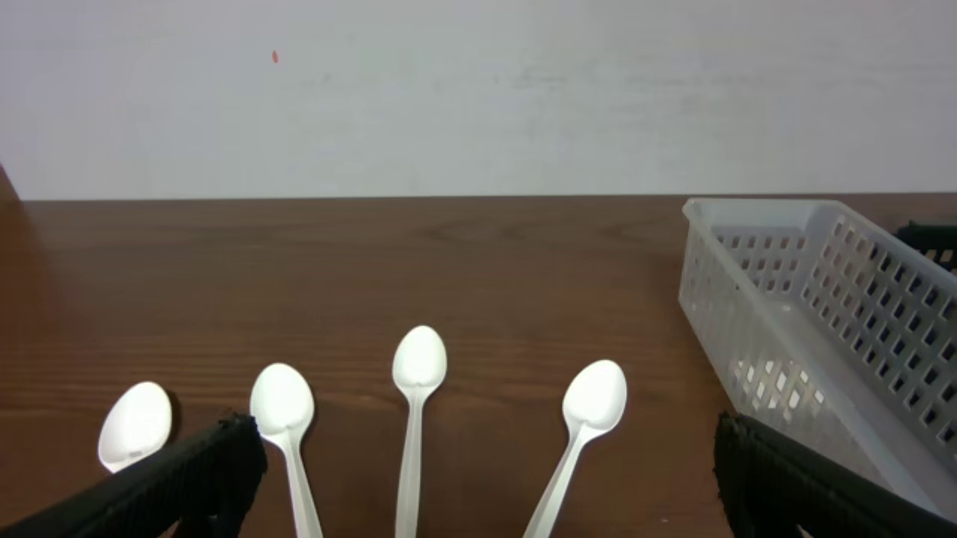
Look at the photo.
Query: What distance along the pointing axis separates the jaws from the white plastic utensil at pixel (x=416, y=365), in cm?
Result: 20.4 cm.
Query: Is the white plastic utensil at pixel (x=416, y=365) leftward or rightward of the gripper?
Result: Should be left.
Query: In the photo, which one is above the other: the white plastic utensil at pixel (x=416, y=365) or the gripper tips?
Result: The white plastic utensil at pixel (x=416, y=365) appears above the gripper tips in the photo.
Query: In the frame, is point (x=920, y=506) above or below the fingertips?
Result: Point (x=920, y=506) appears below the fingertips in the frame.
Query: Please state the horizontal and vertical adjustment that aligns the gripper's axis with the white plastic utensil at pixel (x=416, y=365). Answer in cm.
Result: Shift 4.6 cm left and 13.6 cm down.
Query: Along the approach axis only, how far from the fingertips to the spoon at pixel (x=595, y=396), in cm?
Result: About 17.7 cm.
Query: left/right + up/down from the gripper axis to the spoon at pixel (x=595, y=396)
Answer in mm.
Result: Go 74 mm right and 140 mm down.
